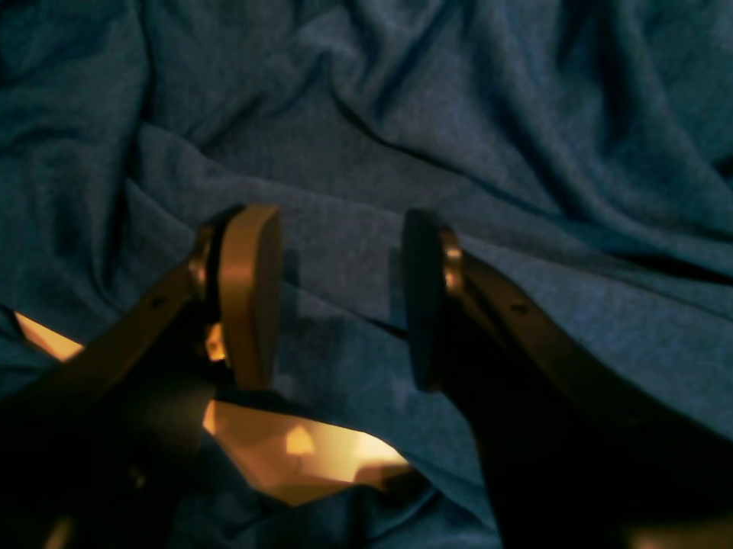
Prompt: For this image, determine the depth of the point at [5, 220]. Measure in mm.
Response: 175mm

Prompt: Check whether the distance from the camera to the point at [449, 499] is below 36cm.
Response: Yep

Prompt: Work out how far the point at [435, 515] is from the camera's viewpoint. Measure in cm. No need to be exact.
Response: 16cm

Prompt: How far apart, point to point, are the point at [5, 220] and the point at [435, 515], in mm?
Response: 222mm

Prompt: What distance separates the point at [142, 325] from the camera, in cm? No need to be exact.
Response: 7cm

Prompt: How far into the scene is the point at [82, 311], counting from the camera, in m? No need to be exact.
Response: 0.17m

